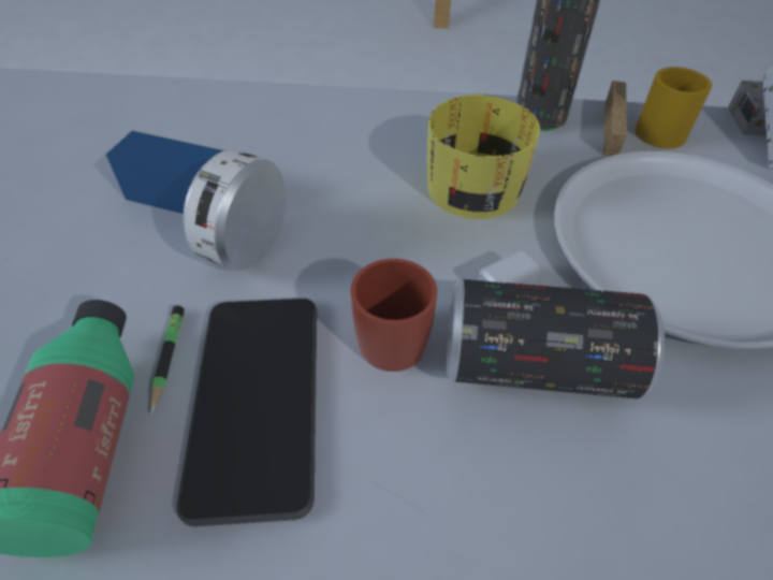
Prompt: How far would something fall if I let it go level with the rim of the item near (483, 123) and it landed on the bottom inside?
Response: roughly 6 centimetres

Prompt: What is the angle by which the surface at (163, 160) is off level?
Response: roughly 0°

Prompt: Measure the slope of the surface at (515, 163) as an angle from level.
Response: roughly 89°

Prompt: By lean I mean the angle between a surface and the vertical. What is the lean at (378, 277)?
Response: roughly 1°

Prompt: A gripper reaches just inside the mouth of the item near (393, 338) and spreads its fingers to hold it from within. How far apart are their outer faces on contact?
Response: roughly 5 centimetres

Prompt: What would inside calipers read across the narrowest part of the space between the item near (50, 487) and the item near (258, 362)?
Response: roughly 4 centimetres

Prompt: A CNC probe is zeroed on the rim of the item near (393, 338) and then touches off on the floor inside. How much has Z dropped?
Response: roughly 6 centimetres

